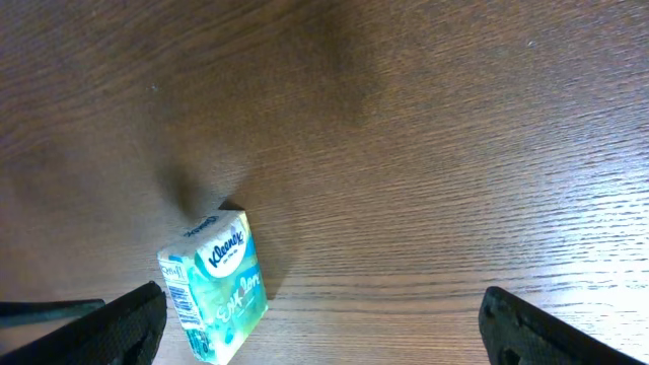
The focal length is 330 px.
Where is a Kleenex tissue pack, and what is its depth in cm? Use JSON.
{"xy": [208, 264], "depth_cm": 17.2}
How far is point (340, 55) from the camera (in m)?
0.150
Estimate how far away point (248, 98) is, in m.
0.173
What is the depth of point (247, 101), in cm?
17.4
